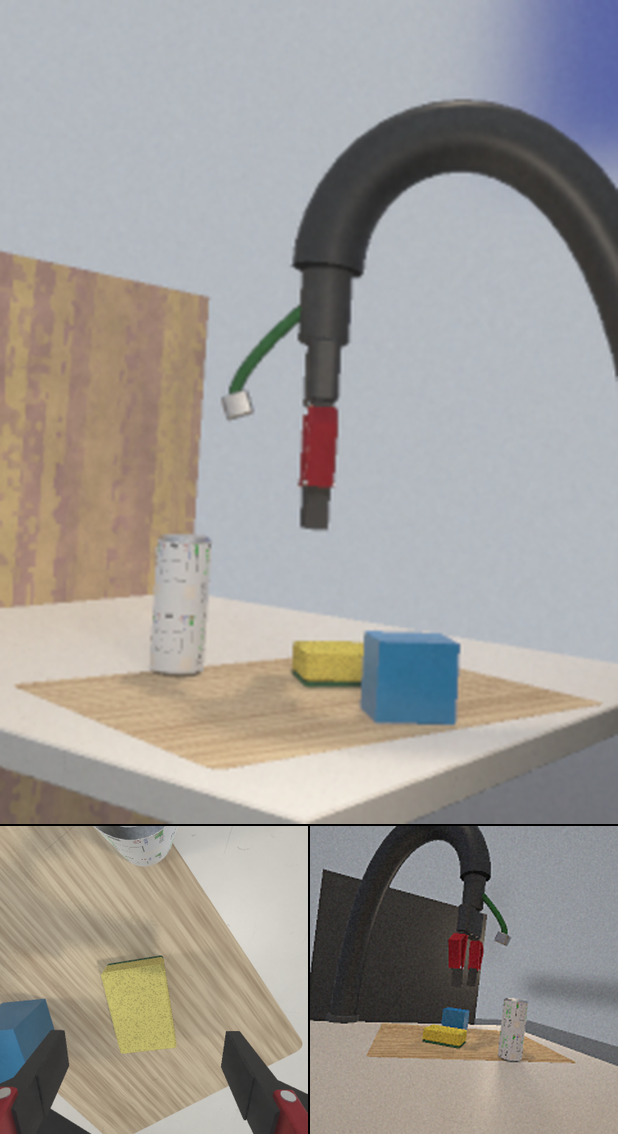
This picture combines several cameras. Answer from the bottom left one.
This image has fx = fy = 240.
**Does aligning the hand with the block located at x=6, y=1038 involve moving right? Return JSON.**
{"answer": false}

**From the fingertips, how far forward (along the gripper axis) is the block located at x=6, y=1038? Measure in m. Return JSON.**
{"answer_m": 0.085}

